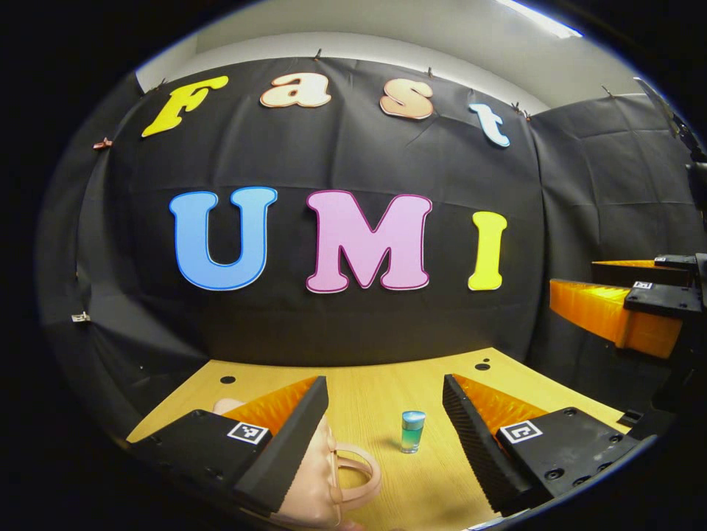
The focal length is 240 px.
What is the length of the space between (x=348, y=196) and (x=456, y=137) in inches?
21.06

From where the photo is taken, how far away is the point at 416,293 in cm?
71.4

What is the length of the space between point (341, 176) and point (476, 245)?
0.518m

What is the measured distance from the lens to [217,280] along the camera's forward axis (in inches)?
23.89

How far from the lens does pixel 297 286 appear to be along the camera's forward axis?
2.179 ft

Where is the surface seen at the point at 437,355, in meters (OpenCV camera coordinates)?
(0.285, 0.364, 0.751)

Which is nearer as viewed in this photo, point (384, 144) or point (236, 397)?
point (236, 397)

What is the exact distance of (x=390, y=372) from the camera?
27.26 inches

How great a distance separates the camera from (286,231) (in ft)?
2.107

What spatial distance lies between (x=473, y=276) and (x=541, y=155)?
849 millimetres

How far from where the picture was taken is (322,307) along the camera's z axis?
2.243ft

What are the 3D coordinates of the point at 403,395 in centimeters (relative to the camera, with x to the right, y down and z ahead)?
(12.4, 40.4, 55.3)

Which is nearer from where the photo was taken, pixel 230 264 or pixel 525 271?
pixel 230 264

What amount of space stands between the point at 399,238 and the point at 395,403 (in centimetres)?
52.6

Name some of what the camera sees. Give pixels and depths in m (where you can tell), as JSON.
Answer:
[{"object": "wooden tabletop", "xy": [371, 398], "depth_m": 0.549}, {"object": "pink suitcase", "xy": [327, 479]}, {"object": "small bottle", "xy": [412, 431], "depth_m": 0.304}]

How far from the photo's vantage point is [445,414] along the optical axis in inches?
17.57

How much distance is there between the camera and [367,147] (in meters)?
0.673

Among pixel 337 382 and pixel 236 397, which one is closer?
pixel 236 397
